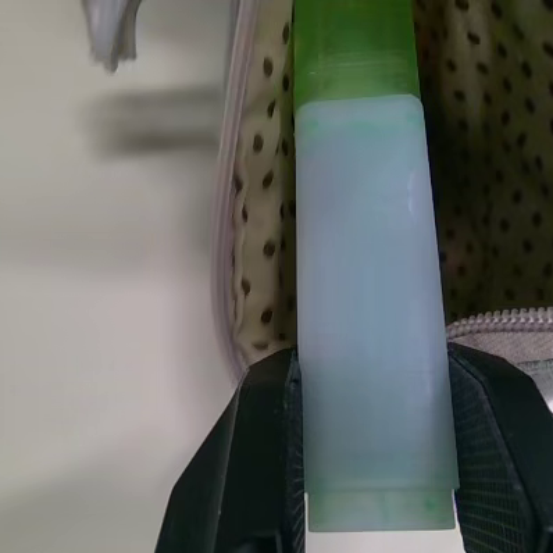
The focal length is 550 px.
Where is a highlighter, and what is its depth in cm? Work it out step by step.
Position in the image: (368, 320)
Edge pixels: (298, 268), (438, 261)
Size in pixels = √((438 - 298)² + (268 - 261)²) = 140 px
Real size ≈ 2.4 cm
Distance = focal length × real size / size in pixels = 550 × 2.4 / 140 = 9.4 cm
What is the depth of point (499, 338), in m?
0.09
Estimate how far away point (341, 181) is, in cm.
9.7
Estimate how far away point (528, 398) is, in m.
0.07
